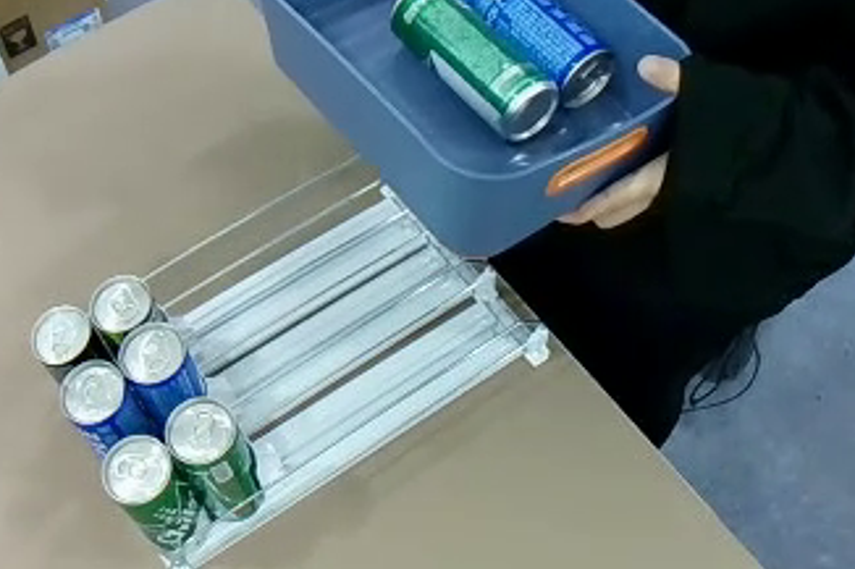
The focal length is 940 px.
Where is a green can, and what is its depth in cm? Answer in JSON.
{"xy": [510, 95], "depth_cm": 60.1}
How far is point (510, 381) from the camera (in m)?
0.833
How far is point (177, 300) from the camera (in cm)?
84.0
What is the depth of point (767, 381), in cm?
189.3
